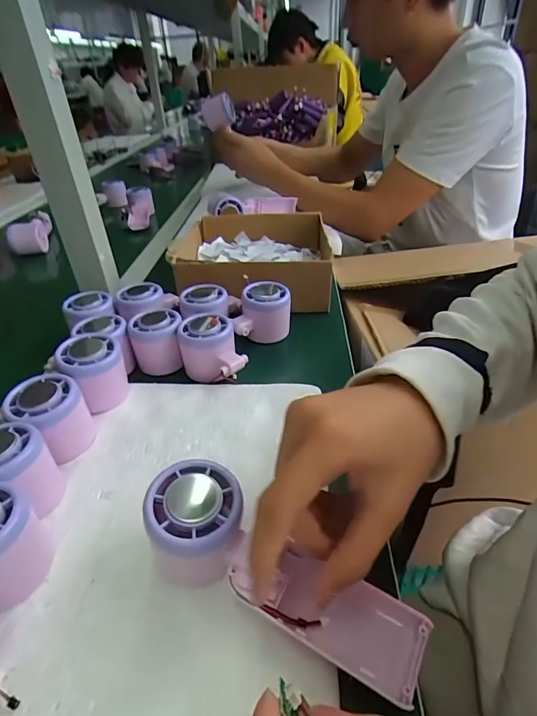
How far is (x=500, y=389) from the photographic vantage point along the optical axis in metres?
0.298

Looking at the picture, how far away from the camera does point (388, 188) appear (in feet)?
2.360

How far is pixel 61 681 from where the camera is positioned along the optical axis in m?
0.212

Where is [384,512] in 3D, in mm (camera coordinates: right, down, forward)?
(58, 78, 207)

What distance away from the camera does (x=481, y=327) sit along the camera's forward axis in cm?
29.6

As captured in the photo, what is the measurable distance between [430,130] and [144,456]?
2.220ft

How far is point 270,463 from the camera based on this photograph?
32.1 centimetres

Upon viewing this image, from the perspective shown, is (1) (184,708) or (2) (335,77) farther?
(2) (335,77)

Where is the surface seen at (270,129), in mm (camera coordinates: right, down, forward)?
(7, -642, 1151)

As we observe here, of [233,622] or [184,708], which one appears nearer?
[184,708]

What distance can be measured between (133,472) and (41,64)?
0.396 meters

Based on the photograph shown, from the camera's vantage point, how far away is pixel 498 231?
857 millimetres

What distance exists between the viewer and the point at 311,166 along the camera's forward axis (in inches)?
41.33

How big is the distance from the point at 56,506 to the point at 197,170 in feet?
4.339

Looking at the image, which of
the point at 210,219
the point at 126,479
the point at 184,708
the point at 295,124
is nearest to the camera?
the point at 184,708

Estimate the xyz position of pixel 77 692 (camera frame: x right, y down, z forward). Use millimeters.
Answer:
(-96, 168, 207)

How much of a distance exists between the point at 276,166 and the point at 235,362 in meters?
0.571

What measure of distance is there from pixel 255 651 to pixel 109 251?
46.5cm

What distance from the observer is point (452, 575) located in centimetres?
35.9

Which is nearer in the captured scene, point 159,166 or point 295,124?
point 295,124

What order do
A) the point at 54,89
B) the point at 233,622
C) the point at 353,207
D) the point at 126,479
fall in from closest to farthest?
1. the point at 233,622
2. the point at 126,479
3. the point at 54,89
4. the point at 353,207

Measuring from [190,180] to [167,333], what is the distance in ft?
3.843

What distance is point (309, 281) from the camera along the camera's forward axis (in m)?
0.507
